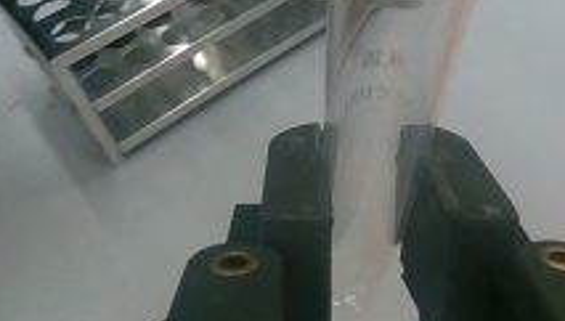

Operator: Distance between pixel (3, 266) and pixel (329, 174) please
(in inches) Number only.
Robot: 9.8
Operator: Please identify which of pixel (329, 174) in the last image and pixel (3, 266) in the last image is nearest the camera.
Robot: pixel (329, 174) in the last image
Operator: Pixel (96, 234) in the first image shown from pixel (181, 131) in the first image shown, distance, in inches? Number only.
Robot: 2.9
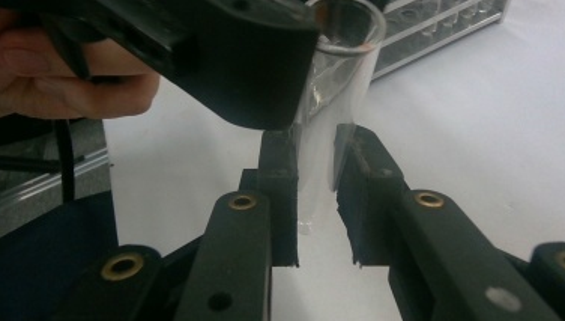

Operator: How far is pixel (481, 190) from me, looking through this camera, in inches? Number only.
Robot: 8.4
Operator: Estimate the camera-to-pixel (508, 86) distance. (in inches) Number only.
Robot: 10.4
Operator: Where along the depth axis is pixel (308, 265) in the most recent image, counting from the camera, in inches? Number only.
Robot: 8.1
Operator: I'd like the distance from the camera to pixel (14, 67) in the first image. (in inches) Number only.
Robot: 15.8
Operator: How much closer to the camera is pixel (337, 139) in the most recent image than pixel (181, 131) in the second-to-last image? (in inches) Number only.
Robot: 9.6
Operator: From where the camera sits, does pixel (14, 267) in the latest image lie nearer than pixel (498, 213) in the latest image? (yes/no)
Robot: no
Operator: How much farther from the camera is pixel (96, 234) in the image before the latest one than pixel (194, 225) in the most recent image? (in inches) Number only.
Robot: 1.8
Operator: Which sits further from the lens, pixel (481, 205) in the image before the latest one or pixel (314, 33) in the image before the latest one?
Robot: pixel (314, 33) in the image before the latest one
